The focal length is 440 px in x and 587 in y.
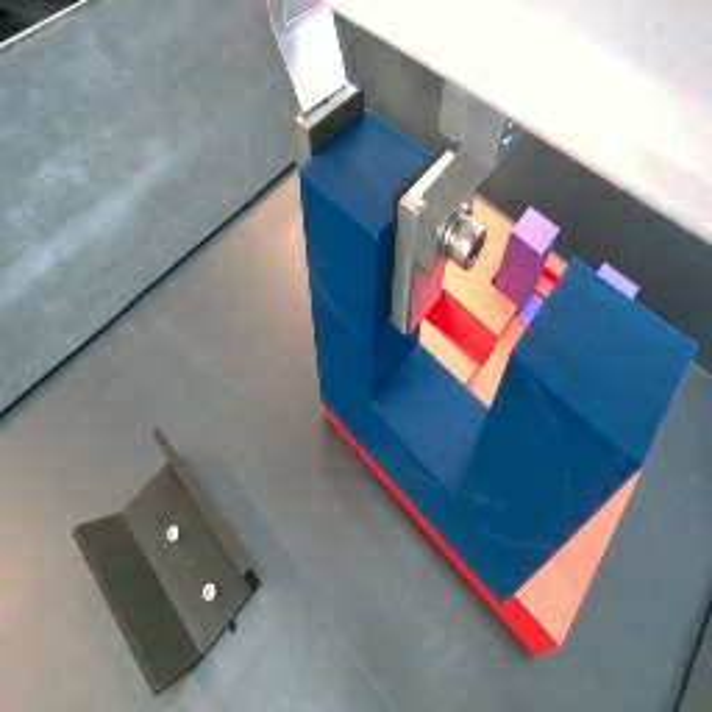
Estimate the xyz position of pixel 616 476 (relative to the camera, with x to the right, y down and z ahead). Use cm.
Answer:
(5.6, 1.9, 8.9)

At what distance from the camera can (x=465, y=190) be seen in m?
0.106

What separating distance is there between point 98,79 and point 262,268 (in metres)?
0.220

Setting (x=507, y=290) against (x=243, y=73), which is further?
(x=243, y=73)

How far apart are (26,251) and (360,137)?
431 mm

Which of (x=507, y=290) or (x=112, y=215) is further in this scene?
(x=112, y=215)

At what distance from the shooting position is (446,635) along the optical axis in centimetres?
33.7

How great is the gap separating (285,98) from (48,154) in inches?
10.41

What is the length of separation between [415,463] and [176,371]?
339 mm

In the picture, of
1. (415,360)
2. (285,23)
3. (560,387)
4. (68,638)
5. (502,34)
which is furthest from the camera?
(68,638)

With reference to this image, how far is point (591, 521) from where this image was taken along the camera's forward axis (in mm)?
316

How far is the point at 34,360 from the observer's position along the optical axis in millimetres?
425

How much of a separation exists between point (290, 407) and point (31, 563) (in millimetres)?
237

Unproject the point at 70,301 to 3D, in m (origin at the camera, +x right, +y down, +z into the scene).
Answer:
(-0.282, -0.041, 0.438)

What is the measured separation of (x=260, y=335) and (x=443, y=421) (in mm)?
319

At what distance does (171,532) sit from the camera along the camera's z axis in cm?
35.9

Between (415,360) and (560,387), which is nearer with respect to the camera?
(560,387)

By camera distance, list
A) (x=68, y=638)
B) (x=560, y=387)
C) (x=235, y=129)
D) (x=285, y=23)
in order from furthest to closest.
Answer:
(x=235, y=129) → (x=68, y=638) → (x=285, y=23) → (x=560, y=387)

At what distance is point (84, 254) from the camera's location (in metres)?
0.443

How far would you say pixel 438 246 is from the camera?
0.371 feet

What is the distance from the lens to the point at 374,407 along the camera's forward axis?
0.540ft

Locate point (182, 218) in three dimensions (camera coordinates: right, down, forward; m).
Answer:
(-0.187, -0.116, 0.487)

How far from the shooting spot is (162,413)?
0.416m
